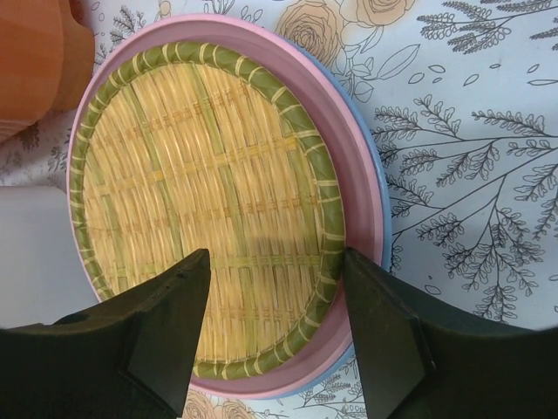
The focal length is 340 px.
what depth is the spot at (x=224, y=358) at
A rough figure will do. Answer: Close to 0.19 metres.
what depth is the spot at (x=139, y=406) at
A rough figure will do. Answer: Close to 0.08 metres.
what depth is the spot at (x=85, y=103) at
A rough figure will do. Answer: Close to 0.20 metres.
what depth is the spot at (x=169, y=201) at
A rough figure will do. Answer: Close to 0.19 metres.
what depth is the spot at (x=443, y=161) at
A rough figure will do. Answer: Close to 0.15 metres.
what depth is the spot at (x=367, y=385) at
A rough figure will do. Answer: Close to 0.11 metres.
